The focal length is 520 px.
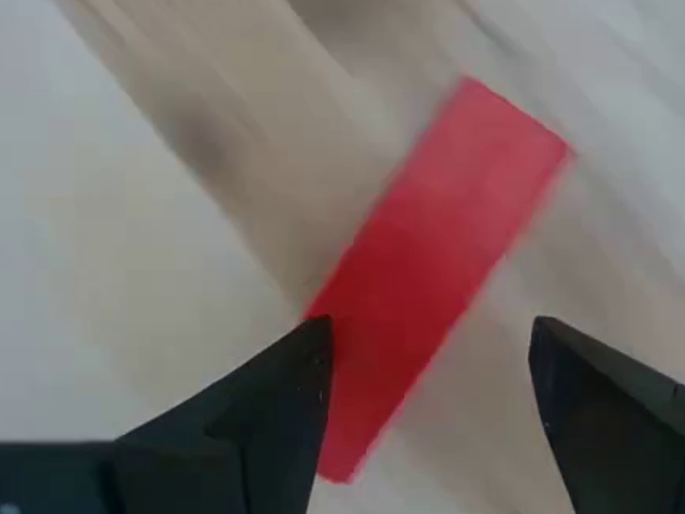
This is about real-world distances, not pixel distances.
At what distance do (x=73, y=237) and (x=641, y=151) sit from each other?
122 mm

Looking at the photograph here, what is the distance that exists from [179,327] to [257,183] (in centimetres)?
3.5

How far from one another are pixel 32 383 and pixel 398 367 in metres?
0.079

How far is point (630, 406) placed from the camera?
2.66 inches

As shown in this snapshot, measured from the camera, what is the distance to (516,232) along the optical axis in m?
0.108

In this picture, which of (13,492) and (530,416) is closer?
(13,492)

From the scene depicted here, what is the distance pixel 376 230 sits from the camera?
0.359ft

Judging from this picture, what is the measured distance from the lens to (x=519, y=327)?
0.363 feet

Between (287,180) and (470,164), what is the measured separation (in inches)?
1.51

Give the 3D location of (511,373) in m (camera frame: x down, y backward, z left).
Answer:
(0.026, -0.112, -0.037)

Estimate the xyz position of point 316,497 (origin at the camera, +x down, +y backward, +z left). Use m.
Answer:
(0.053, -0.116, 0.006)

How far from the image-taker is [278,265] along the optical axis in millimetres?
112

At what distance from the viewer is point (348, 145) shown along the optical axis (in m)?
0.109

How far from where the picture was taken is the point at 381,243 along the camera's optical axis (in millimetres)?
110

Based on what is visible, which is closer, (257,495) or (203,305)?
(257,495)

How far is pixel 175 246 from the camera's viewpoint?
11.3cm

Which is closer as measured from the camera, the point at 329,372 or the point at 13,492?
the point at 13,492
